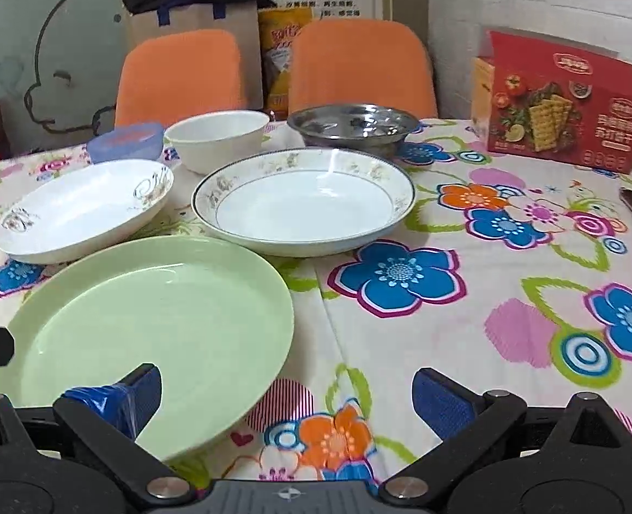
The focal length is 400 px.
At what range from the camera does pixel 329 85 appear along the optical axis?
95.4 centimetres

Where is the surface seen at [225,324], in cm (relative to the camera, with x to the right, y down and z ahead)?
(-5.4, 4.0, 23.6)

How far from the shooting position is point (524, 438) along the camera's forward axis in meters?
0.08

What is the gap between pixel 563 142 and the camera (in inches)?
17.50

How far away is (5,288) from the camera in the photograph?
26.5 centimetres

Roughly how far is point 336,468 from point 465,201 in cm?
28.1

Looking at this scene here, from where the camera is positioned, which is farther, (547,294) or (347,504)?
(547,294)

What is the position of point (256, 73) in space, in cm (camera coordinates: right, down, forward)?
(-18.1, -58.1, 119.1)

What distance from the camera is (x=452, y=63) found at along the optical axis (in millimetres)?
1126

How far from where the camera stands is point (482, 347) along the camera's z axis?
0.702 ft

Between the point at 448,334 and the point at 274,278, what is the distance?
4.24 inches

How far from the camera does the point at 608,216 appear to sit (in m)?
0.34

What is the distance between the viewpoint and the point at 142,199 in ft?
1.20

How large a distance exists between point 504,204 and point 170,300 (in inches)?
11.88

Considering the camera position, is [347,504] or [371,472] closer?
[347,504]

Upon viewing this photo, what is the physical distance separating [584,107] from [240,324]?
486 mm

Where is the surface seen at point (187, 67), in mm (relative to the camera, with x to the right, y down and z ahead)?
(-318, -481, 916)

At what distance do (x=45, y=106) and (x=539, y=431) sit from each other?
1921mm

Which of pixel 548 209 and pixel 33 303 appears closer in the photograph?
pixel 33 303

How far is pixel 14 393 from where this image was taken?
174 mm

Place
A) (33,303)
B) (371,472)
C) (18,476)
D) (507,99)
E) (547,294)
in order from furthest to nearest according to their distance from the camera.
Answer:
(507,99), (547,294), (33,303), (371,472), (18,476)

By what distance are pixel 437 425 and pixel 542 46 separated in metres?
0.51

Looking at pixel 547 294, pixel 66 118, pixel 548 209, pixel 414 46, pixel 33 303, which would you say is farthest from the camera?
pixel 66 118
